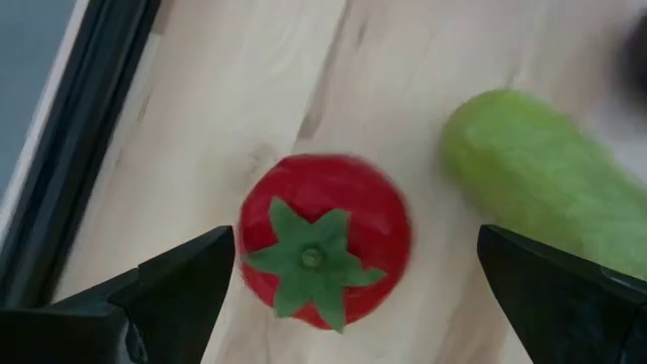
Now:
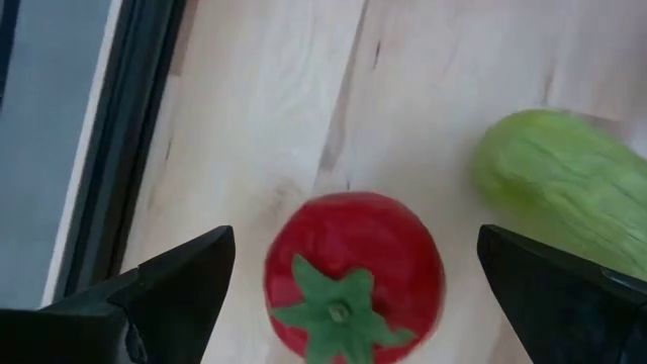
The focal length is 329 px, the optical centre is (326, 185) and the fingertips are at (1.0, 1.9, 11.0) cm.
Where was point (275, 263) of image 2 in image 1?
[251, 210]
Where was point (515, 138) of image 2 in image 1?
[484, 111]
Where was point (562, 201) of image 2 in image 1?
[520, 168]
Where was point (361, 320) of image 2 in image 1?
[334, 263]
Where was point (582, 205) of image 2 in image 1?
[538, 173]
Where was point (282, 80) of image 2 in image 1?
[266, 50]
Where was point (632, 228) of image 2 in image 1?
[580, 193]
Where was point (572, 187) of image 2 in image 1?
[531, 157]
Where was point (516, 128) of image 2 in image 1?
[485, 103]
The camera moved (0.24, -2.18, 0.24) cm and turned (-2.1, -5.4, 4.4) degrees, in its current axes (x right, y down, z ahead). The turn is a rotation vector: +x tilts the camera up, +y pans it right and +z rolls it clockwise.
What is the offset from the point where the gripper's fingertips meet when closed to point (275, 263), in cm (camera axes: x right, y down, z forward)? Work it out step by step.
Match in image 1: (251, 210)
Lens distortion: small
Without the rotation = (251, 210) rotated by (2.1, 5.4, -4.4) degrees = (285, 202)
Parallax in y = 202 - 263 = -61 px
Pixels from centre = 202 - 185 = 17 px
Depth = (focal length × move down - pixels from centre × move ahead) / parallax = (329 × (-2.18) - 17 × 0.24) / (-61) = (-717.22 - 4.08) / (-61) = -721.3 / (-61) = 11.8 cm
Right of the camera = (x - centre x) × depth / focal length = (275 - 326) × 11.8 / 329 = -1.8 cm
Down from the camera = (y - centre y) × depth / focal length = (263 - 185) × 11.8 / 329 = 2.8 cm
Offset = (right, down, depth) - fingertips = (-1.8, 2.8, 11.8) - (1.0, 1.9, 11.0) = (-2.8, 0.9, 0.8) cm
Would closing now pinch that exact spot? maybe
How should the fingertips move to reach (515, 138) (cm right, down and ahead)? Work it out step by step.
Match in image 1: (484, 111)
Lens distortion: small
Without the rotation = (484, 111) rotated by (2.1, 5.4, -4.4) degrees = (519, 80)
Parallax in y = 80 - 138 = -58 px
Pixels from centre = 80 - 185 = -105 px
Depth = (focal length × move down - pixels from centre × move ahead) / parallax = (329 × (-2.18) - (-105) × 0.24) / (-58) = (-717.22 - (-25.2)) / (-58) = -692.02 / (-58) = 11.9 cm
Right of the camera = (x - centre x) × depth / focal length = (515 - 326) × 11.9 / 329 = 6.8 cm
Down from the camera = (y - centre y) × depth / focal length = (138 - 185) × 11.9 / 329 = -1.7 cm
Offset = (right, down, depth) - fingertips = (6.8, -1.7, 11.9) - (1.0, 1.9, 11.0) = (5.8, -3.6, 0.9) cm
Would closing now pinch that exact spot? no
